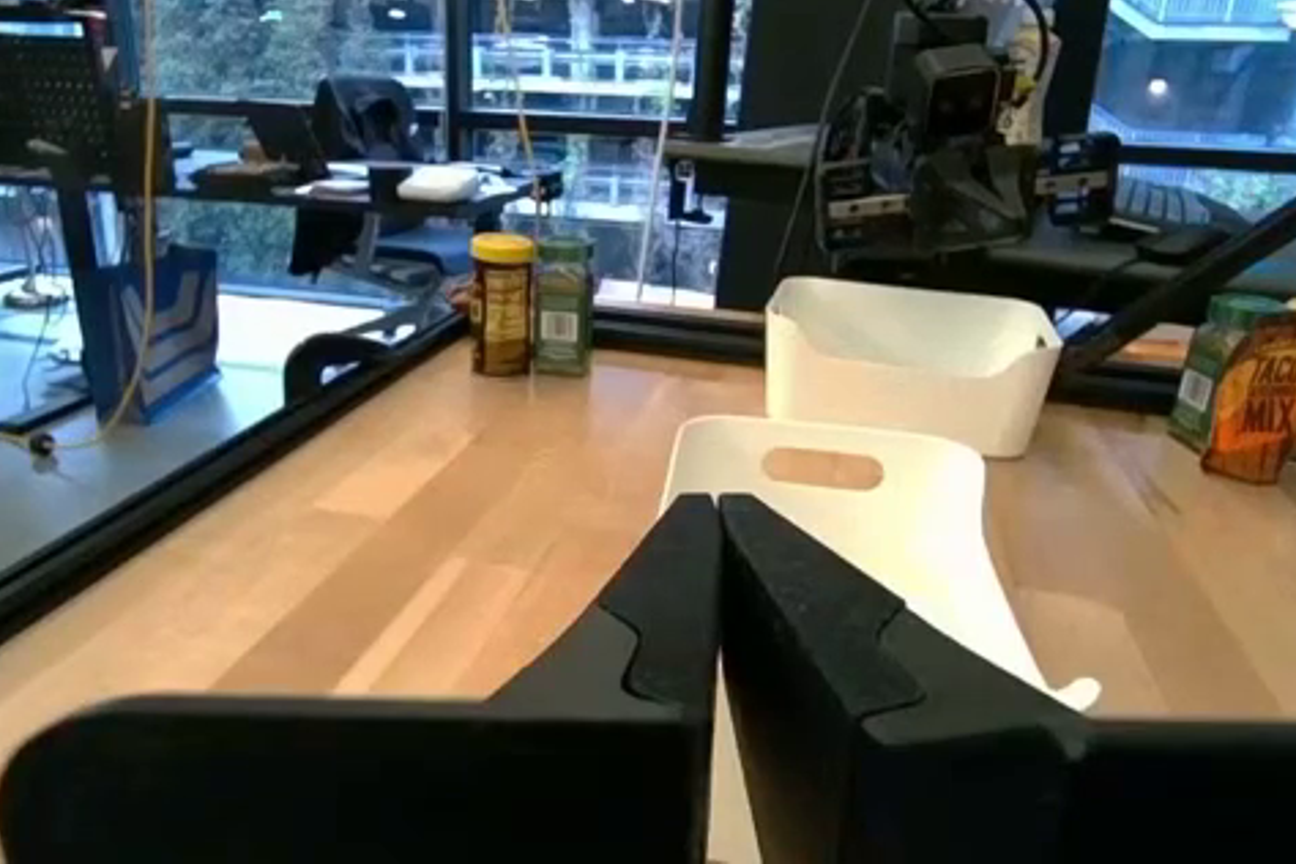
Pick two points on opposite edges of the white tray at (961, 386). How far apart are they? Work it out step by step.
True size ≈ 17.8 cm
Edges: (767, 348), (1049, 383)
Size in pixels = sqrt((1049 - 767)^2 + (383 - 348)^2) = 284 px
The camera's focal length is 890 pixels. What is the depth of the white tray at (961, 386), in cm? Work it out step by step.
Distance from the camera = focal length * true size / size in pixels = 890 * 17.8 / 284 = 55.8 cm
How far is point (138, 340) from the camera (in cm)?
259.0
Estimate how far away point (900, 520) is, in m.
0.419
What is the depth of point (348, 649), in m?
0.381
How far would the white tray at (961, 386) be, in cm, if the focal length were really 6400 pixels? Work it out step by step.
Distance from the camera = focal length * true size / size in pixels = 6400 * 17.8 / 284 = 401.1 cm
